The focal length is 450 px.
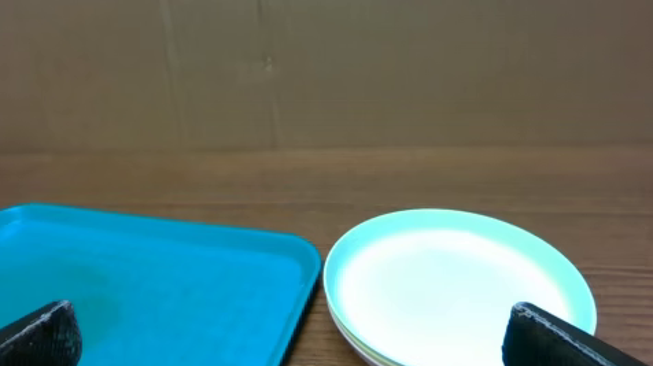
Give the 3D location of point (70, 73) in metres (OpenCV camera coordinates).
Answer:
(-0.389, -0.167, 0.638)

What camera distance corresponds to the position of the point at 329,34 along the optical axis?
0.565 meters

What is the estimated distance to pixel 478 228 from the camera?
0.404 m

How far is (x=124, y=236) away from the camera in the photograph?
460 mm

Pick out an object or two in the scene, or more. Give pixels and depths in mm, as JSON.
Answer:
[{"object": "cardboard wall", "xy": [294, 29], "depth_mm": 568}]

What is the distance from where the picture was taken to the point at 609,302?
347 mm

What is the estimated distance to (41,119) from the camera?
681mm

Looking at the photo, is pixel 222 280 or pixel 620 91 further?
pixel 620 91

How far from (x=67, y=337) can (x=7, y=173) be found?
0.707 meters

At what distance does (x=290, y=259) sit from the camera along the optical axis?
41.0cm

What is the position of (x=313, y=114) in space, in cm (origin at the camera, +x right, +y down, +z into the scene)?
(-1.9, -9.6, 61.6)

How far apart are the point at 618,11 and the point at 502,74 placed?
0.434ft

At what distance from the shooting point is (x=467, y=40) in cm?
54.8

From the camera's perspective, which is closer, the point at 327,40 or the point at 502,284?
the point at 502,284

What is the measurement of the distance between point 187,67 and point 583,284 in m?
0.525

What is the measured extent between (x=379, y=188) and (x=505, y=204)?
132 millimetres

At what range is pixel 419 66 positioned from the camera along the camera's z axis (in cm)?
56.9

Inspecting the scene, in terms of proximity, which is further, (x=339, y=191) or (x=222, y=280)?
(x=339, y=191)
